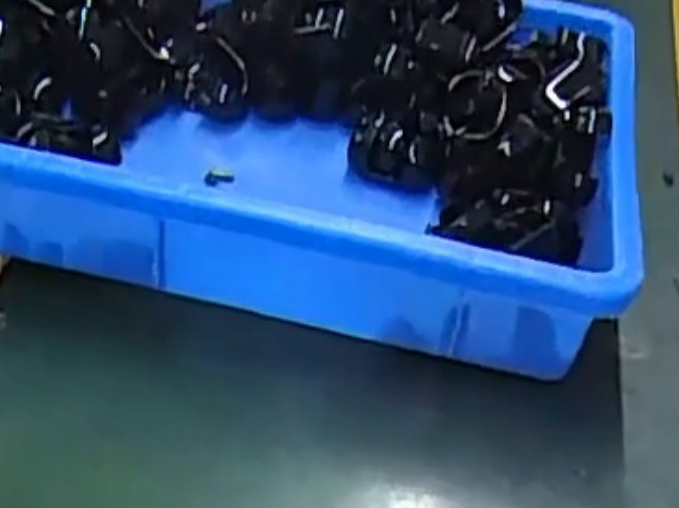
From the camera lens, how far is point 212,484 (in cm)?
39.5

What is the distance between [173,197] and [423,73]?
18.9 cm

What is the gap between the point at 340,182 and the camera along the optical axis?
53.3cm

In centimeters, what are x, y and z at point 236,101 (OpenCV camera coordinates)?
(-5.3, -7.9, 55.6)

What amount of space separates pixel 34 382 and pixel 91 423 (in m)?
0.033

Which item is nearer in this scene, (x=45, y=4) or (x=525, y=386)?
(x=525, y=386)

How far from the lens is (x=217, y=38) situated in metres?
0.565

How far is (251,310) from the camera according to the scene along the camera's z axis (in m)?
0.451

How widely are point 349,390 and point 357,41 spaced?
0.631 feet

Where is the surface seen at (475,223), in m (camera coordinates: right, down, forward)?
(0.057, -0.013, 0.465)

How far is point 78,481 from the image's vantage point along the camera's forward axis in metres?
0.398

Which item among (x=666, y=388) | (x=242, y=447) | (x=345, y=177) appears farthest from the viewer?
(x=345, y=177)

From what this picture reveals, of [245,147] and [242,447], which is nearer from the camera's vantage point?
[242,447]

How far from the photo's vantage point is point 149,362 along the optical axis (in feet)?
1.456

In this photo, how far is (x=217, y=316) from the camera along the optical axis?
1.491 feet

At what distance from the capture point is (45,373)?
17.26 inches

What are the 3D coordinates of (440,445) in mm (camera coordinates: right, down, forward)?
(39, 75, 423)

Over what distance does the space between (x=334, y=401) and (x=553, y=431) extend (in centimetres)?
8.7

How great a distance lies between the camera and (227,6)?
0.583 metres

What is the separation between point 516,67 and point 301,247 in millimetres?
167

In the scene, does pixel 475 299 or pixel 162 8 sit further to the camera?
pixel 162 8

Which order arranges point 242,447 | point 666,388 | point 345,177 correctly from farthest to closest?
point 345,177
point 666,388
point 242,447
